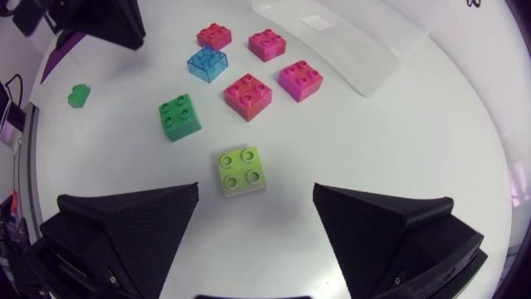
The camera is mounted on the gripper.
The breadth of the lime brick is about three centimetres.
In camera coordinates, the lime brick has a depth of thirteen centimetres.
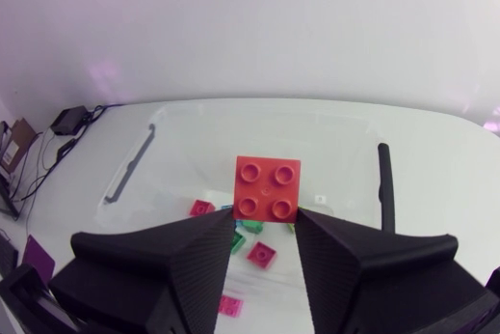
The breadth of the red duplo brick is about three centimetres.
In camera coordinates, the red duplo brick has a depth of ten centimetres.
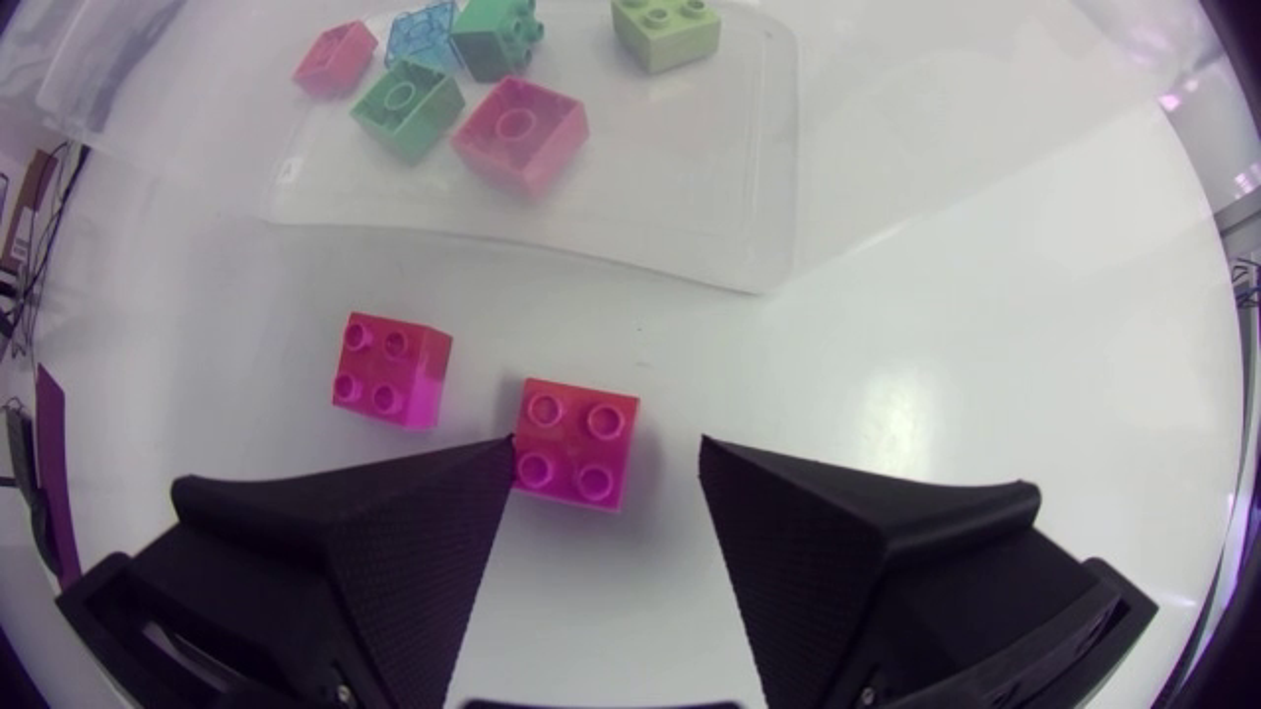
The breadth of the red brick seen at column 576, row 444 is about three centimetres.
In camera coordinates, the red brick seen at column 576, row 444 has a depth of eleven centimetres.
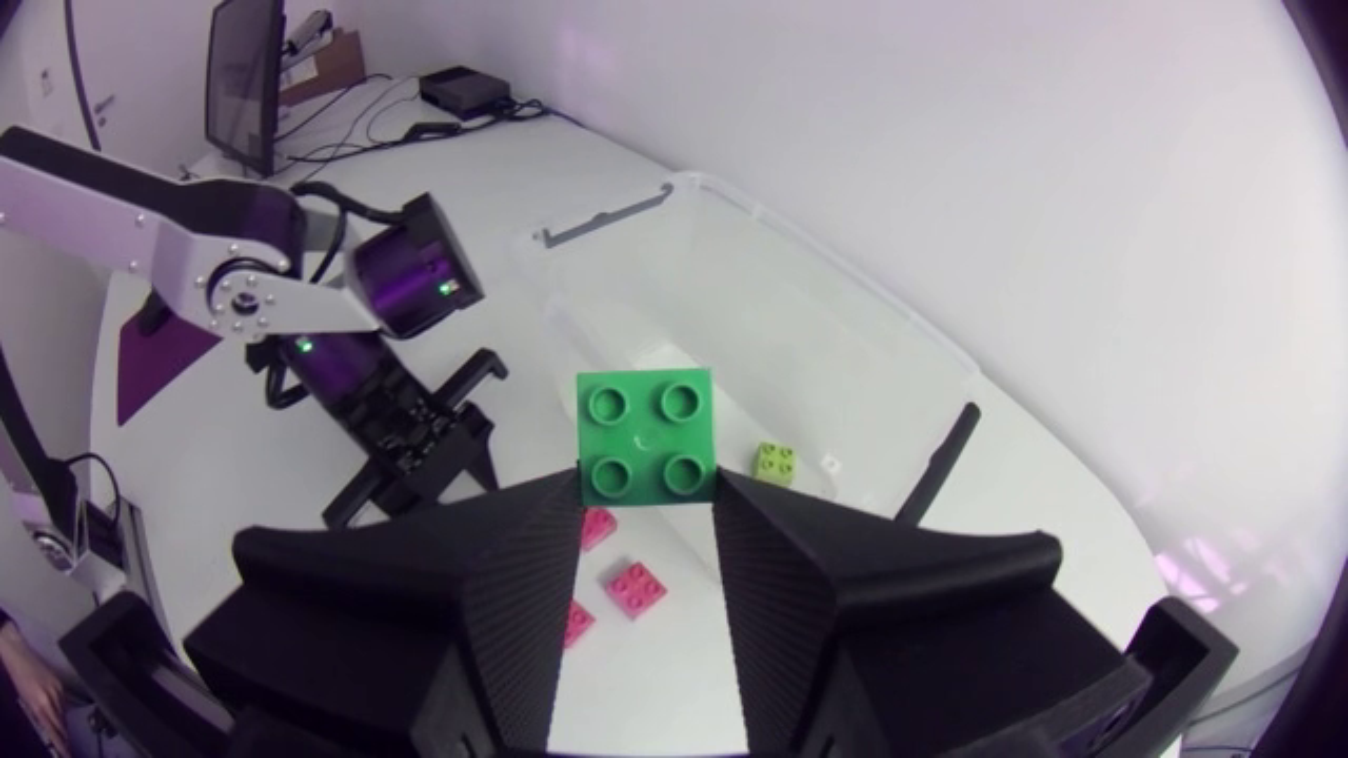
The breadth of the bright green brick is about three centimetres.
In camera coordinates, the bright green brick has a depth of ten centimetres.
